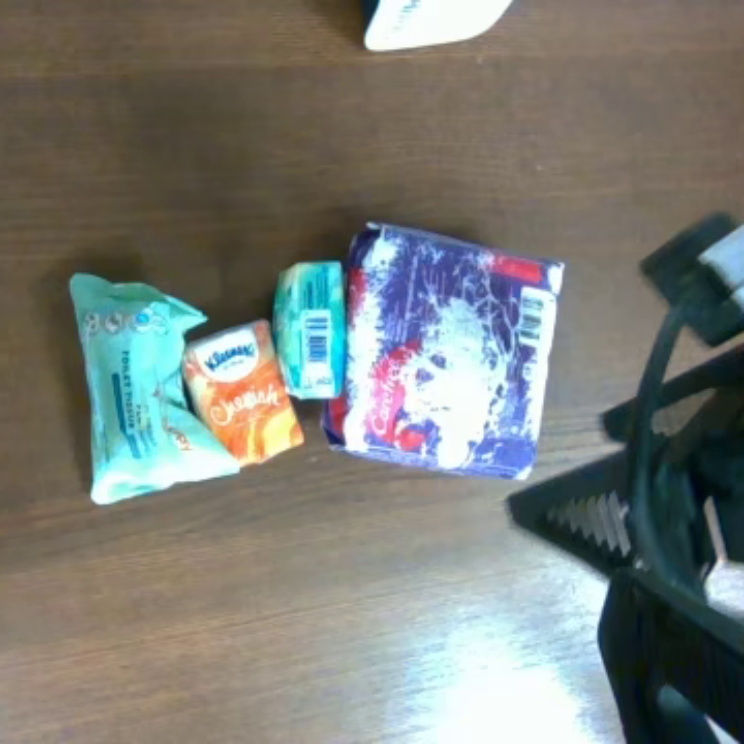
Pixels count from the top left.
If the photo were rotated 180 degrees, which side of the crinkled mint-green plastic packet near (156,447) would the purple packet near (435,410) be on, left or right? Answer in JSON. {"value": "left"}
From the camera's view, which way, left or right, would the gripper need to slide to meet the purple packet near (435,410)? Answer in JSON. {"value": "right"}
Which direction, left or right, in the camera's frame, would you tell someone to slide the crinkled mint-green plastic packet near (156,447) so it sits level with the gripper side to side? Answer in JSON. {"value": "right"}
